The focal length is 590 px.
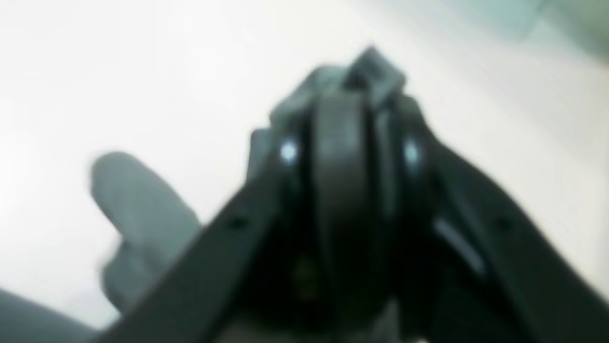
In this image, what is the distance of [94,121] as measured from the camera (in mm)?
347

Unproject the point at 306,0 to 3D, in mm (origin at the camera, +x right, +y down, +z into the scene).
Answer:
(3, -121, 424)

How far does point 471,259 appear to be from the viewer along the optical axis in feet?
0.259

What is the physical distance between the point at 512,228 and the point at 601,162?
1.476 ft

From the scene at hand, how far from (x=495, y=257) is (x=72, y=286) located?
0.925 ft

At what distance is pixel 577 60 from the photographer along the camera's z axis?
503 mm

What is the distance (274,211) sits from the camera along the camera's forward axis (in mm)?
88

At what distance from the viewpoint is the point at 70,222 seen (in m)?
0.325

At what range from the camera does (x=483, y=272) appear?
0.076 metres

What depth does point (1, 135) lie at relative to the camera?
1.076 ft

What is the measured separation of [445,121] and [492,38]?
10.0cm

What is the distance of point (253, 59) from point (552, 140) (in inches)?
9.75

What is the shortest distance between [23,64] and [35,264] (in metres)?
0.112

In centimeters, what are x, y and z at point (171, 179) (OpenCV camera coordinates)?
(-7.4, 0.5, 35.0)

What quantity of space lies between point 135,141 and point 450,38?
25.3cm

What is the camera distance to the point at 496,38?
476 millimetres

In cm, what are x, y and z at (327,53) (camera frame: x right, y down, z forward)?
(1.7, -8.2, 41.4)

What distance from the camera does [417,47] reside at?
0.444 metres
